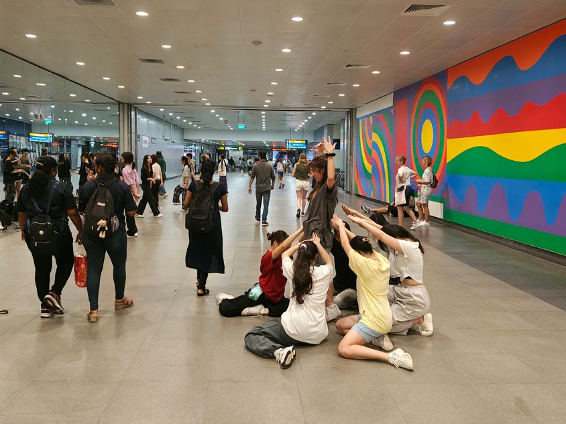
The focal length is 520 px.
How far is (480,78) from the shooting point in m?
11.8

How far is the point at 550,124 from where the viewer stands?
8958 mm

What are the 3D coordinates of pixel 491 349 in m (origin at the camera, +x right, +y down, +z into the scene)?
(1.78, 1.18, 4.50)

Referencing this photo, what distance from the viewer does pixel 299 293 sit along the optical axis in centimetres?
415

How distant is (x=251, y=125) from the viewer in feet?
120

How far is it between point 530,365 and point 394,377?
117 cm

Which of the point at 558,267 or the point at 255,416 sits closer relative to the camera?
the point at 255,416

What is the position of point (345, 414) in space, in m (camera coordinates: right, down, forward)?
(0.39, 1.27, 3.26)

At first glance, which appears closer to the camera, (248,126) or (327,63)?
(327,63)

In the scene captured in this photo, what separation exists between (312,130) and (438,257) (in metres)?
33.3

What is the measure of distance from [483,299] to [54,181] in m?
4.91

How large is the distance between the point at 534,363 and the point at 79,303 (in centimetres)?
449

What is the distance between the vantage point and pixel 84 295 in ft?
19.8

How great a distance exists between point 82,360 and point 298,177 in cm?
1018

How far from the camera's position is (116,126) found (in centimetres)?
2375

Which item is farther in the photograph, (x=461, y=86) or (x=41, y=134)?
(x=41, y=134)

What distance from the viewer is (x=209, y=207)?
18.8ft

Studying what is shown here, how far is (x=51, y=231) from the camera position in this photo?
16.1 feet

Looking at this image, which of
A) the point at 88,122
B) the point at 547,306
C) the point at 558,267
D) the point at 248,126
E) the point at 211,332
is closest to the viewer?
the point at 211,332

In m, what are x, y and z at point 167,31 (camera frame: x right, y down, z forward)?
(-2.20, -3.45, 9.87)

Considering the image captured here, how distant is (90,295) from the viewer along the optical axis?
5049mm

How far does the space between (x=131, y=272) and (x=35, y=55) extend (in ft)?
26.6

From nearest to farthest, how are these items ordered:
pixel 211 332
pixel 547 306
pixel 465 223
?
pixel 211 332
pixel 547 306
pixel 465 223
